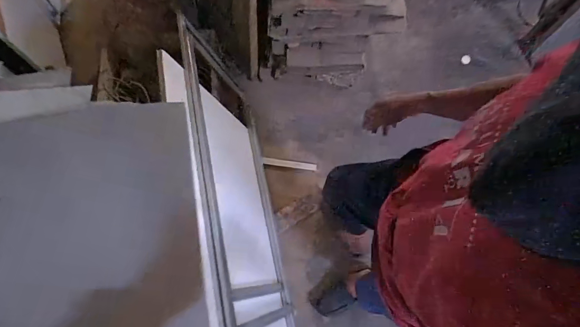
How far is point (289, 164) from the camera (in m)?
1.52
